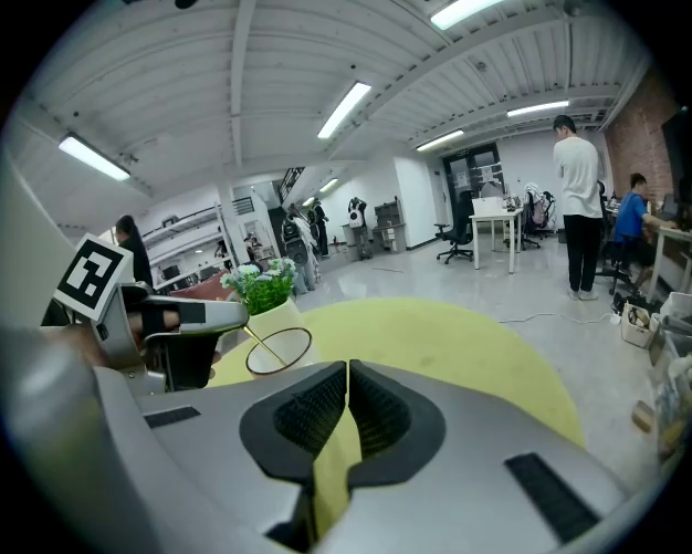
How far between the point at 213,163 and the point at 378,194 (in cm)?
404.2

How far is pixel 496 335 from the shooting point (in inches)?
8.39

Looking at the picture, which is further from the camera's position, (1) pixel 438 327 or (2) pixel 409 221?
(2) pixel 409 221

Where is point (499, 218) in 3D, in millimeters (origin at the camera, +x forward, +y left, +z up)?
(1649, -1976, 766)

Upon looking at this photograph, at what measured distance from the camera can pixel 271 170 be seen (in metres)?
3.252

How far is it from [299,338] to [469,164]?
261.85 inches

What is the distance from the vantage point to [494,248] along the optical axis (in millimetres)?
2674

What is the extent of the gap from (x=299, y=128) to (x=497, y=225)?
528.7cm

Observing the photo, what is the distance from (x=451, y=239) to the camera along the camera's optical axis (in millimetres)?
2513

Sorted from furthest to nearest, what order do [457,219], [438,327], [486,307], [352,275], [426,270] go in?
[352,275] > [426,270] > [457,219] > [486,307] > [438,327]

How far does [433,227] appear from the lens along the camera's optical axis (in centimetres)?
457.8

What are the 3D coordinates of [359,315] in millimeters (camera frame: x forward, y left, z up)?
(402, -34, -95)

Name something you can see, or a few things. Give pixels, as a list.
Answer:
- spoon (254, 336)

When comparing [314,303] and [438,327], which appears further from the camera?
[314,303]

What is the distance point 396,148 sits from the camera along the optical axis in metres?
3.652

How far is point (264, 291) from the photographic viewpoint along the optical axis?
0.341 meters

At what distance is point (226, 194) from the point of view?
111.83 inches

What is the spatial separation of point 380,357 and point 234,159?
4292mm
